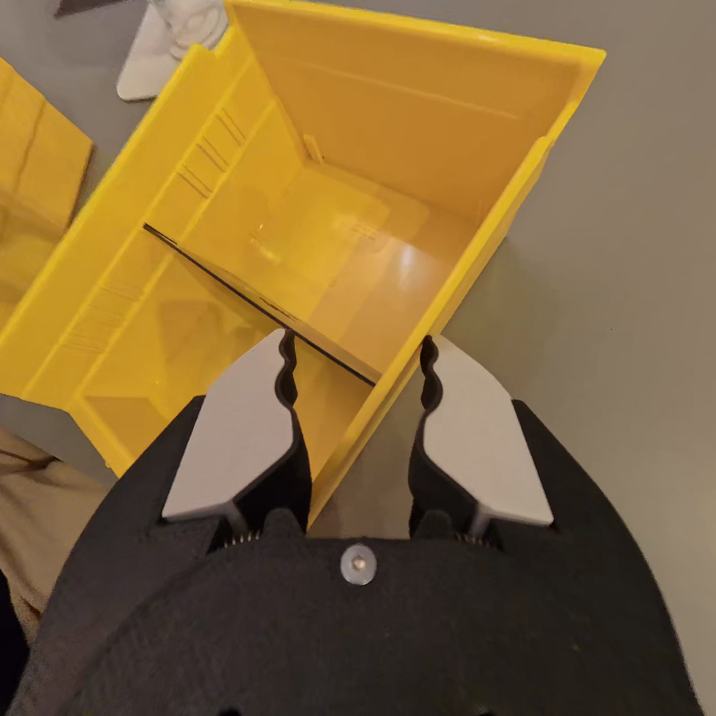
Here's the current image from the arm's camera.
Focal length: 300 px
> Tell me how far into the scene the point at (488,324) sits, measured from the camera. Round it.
~20 cm
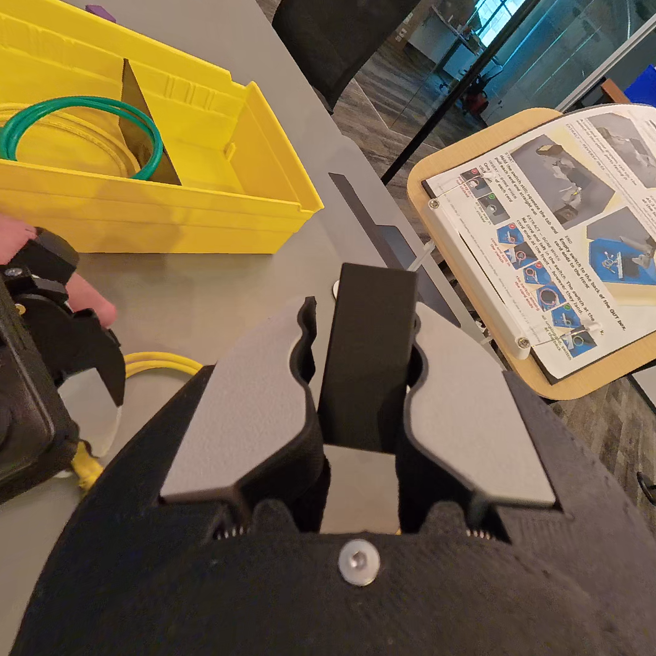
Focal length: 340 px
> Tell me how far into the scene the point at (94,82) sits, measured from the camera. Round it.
~38 cm
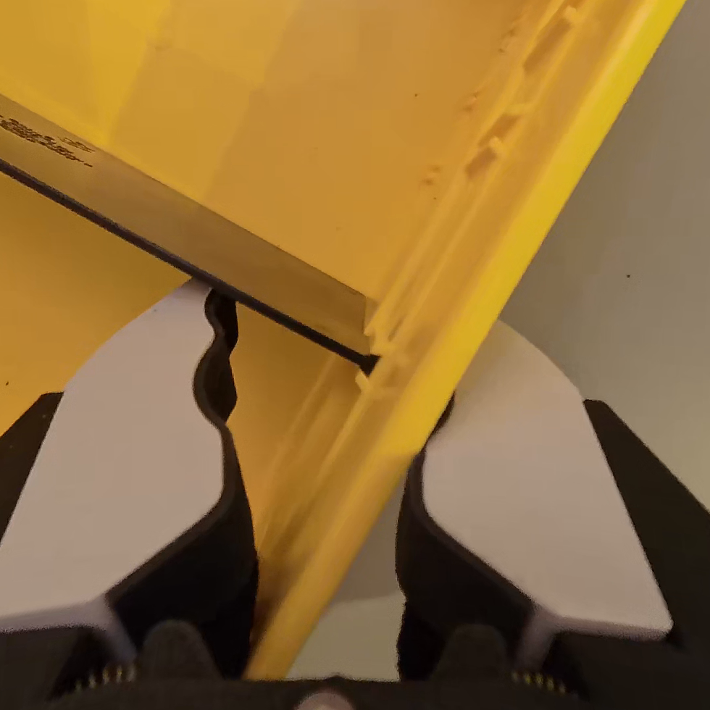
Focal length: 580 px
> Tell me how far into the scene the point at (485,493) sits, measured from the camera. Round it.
~8 cm
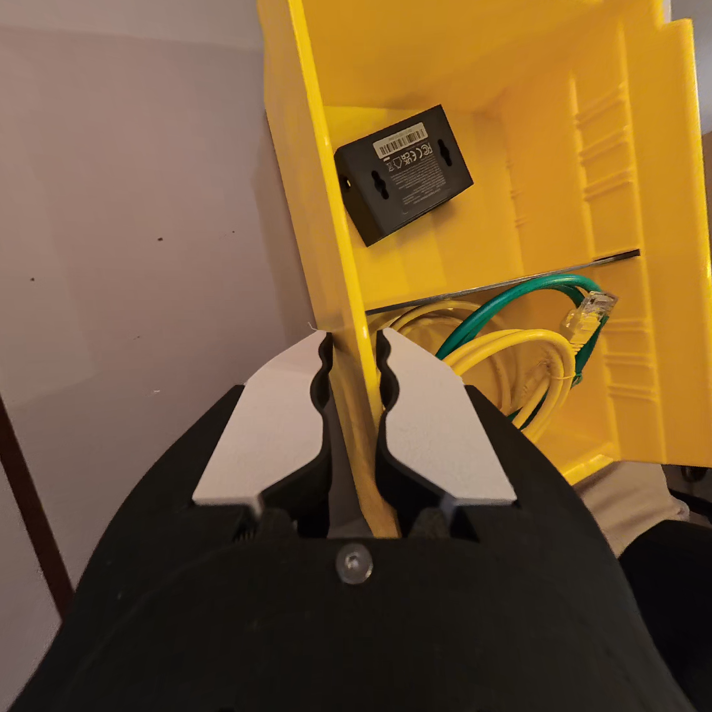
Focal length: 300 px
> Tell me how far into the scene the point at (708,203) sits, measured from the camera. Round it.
~36 cm
